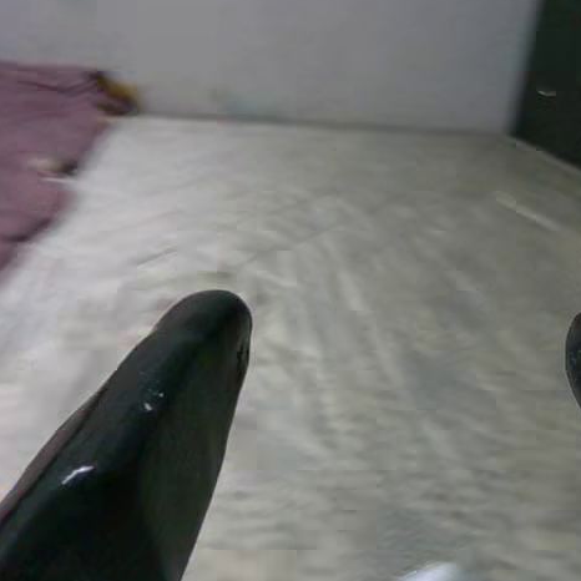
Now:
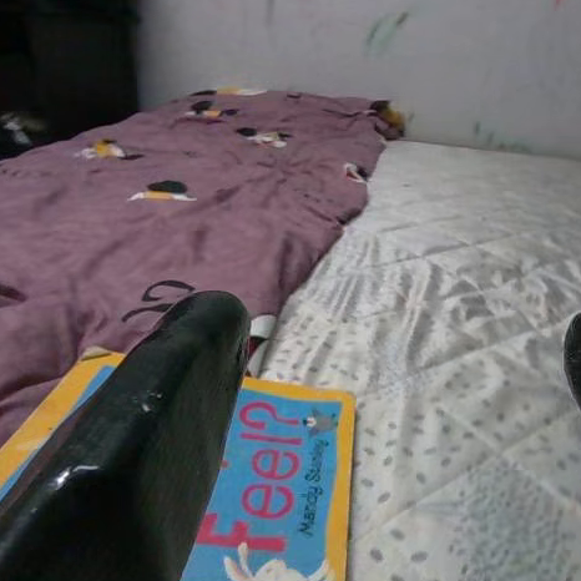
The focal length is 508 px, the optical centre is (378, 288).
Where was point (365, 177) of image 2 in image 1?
[70, 172]
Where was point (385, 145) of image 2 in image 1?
[108, 125]
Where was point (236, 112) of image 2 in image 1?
out of view
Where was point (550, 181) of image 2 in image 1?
[293, 157]
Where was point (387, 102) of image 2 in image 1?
[110, 72]
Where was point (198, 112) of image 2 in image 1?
out of view
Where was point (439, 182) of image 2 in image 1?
[167, 170]
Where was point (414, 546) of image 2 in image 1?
out of view
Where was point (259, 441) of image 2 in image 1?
out of view
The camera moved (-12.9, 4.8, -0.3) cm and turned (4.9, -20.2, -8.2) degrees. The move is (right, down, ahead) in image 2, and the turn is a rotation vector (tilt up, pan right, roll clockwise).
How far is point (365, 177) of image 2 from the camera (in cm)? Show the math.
In image 1: (70, 172)
Lens distortion: small
Without the rotation = (70, 172) rotated by (-4.9, 20.2, 8.2) degrees = (295, 204)
Shift in x = 295 - 365 = -70 px
Pixels from centre = 295 - 378 = -83 px
Depth = (focal length * move right - pixels from centre * move ahead) / shift = (508 * (-12.9) - (-83) * (-0.3)) / (-70) = (-6553.2 - 24.9) / (-70) = -6578.1 / (-70) = 94.0 cm
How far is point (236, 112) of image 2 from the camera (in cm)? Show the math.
In image 1: out of view, so can't triangulate
Estimated depth: about 123.1 cm
